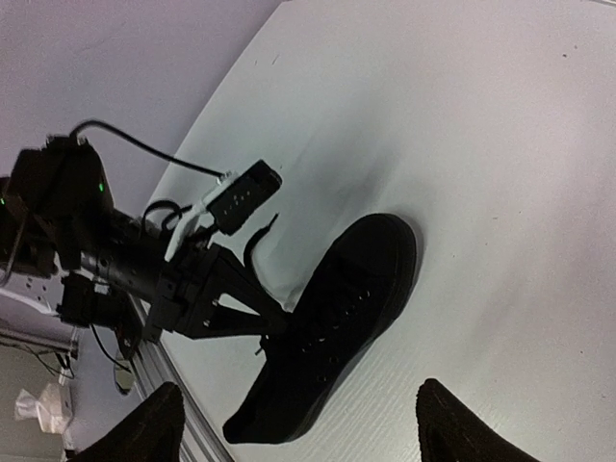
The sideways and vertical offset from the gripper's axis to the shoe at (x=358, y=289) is 1.7in right and 2.8in down.
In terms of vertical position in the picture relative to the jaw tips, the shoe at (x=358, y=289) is further up.
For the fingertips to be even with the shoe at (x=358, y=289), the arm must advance 6.0in.
